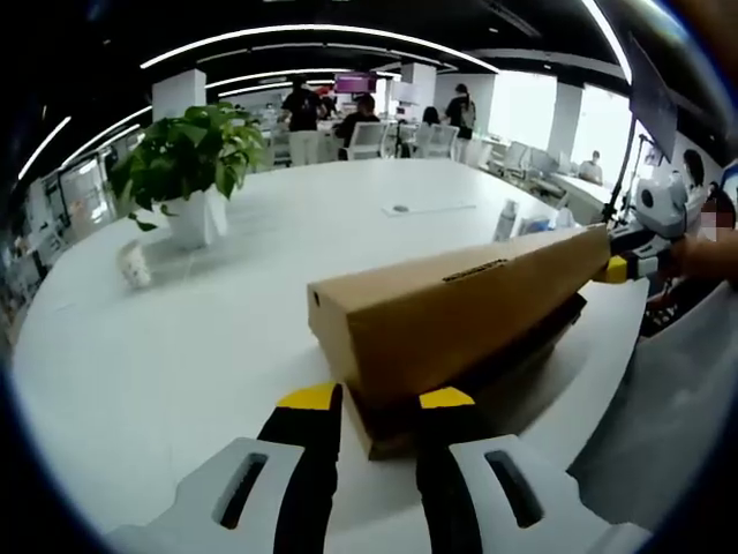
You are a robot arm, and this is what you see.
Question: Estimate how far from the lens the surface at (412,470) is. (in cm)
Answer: 16.9cm, roughly.

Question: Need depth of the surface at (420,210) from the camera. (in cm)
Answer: Close to 60.0cm.

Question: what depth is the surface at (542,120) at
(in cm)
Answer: I'd estimate 342.8cm.

